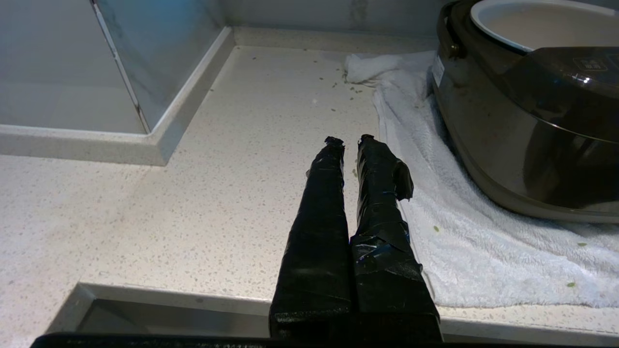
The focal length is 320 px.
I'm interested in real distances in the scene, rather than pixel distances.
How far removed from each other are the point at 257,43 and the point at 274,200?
1.478 ft

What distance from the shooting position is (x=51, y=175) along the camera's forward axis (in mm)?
421

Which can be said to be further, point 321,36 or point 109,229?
point 321,36

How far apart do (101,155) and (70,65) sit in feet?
0.407

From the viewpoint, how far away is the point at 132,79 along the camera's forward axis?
0.371m

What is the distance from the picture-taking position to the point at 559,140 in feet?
0.926

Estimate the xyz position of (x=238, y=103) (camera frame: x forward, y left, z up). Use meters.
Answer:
(0.549, 0.124, 0.132)

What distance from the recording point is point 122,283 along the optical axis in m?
0.324

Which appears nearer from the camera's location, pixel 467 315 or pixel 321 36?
pixel 467 315

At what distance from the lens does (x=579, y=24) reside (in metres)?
0.460

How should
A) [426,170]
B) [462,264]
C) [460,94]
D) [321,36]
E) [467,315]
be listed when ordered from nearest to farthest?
[467,315] < [462,264] < [460,94] < [426,170] < [321,36]

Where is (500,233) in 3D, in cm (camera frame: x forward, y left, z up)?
(36.3, -21.8, -6.2)

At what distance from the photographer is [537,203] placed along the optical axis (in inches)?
12.97

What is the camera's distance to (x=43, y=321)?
0.965ft

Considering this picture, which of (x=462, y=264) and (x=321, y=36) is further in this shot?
(x=321, y=36)

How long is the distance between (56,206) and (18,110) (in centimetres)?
13.6

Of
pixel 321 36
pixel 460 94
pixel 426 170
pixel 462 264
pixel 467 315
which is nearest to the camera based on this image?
pixel 467 315

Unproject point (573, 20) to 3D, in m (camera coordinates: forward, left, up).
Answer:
(0.462, -0.381, 0.231)

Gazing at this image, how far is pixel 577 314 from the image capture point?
0.313 m

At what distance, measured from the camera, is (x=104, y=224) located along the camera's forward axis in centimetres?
37.0

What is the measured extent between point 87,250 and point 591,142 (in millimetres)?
502

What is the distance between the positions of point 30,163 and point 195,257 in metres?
0.293

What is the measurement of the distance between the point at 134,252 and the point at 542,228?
1.507ft
